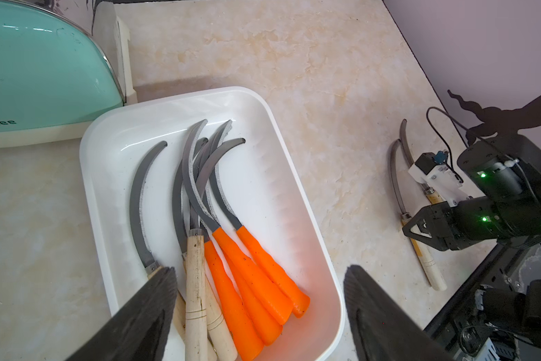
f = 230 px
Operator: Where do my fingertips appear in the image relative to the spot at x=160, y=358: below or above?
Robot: above
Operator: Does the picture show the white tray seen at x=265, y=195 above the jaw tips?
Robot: yes
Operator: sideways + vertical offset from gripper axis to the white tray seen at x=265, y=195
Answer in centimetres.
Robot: right: 1.4 centimetres / down: 14.8 centimetres
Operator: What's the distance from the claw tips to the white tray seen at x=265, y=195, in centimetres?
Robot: approximately 28.8 centimetres
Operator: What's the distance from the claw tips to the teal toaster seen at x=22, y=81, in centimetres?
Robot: approximately 26.5 centimetres
